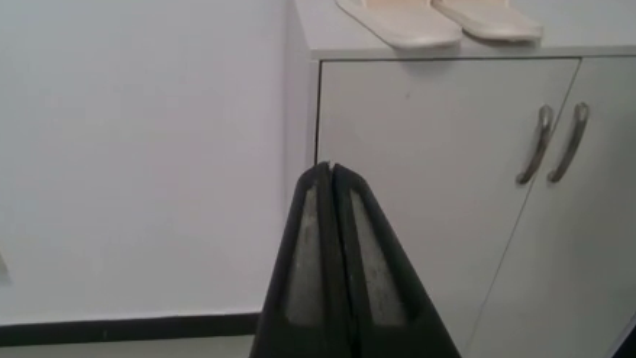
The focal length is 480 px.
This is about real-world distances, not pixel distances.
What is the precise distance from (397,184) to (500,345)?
43.1cm

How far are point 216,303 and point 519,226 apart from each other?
28.05 inches

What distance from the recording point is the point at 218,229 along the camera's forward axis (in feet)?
3.14

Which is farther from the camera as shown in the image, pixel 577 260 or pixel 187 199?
pixel 187 199

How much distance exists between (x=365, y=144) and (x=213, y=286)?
66.3cm

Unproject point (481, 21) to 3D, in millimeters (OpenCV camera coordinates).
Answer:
(163, -158, 487)

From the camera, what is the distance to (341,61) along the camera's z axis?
0.46m

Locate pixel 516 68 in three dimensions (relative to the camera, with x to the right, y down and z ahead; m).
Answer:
(0.205, -0.114, 0.506)

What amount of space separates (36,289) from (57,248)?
0.14 m

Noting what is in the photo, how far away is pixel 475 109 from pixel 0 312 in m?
1.08

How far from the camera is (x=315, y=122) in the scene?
49.8 cm

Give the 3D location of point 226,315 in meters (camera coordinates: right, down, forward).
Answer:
(-0.220, 0.325, 1.096)

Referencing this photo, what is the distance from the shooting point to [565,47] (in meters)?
0.51

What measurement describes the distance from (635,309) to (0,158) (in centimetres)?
111.6

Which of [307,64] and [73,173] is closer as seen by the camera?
[307,64]

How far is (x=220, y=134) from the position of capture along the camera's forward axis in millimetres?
838

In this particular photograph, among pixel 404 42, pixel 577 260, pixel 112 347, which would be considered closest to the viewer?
pixel 404 42

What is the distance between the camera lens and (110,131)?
2.636 ft

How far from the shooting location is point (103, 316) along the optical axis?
3.465ft

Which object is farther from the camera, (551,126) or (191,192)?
(191,192)

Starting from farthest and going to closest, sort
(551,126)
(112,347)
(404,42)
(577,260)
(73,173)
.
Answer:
(112,347) > (73,173) > (577,260) > (551,126) > (404,42)

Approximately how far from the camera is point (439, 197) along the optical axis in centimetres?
59.0

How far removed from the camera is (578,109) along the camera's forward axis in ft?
1.79
